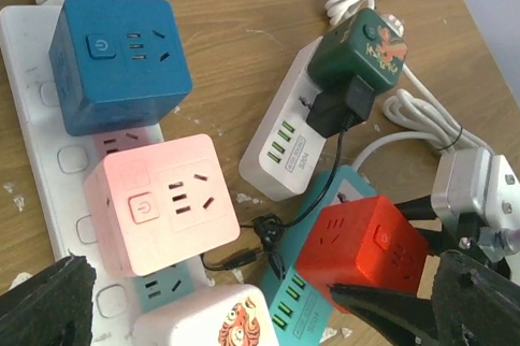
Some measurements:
pre-approach fingertip alignment for the blue cube seen at (116, 54) - Left 75mm / up 13mm.
axial distance tip to the blue cube seen at (116, 54) - 142mm.
the pink cube seen at (159, 202) distance along gripper axis - 98mm.
left or right from the jaws to the green cube seen at (362, 46) - Right.
